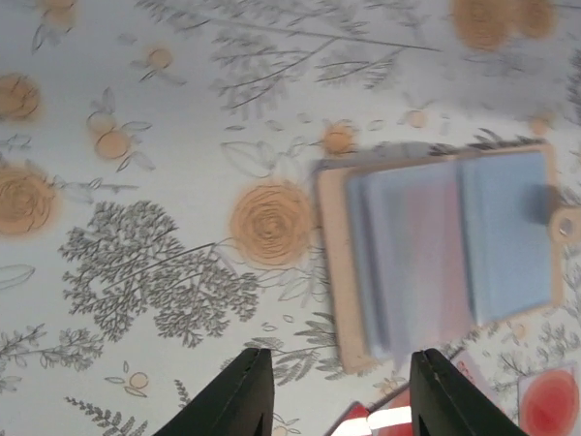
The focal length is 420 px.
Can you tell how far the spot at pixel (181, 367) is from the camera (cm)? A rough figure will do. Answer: 20
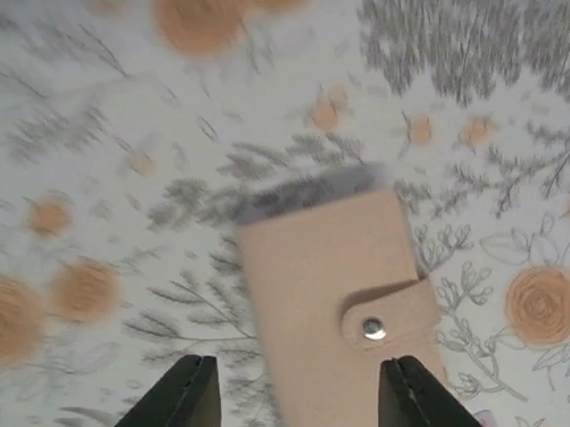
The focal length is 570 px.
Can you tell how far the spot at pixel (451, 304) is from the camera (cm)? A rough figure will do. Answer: 28
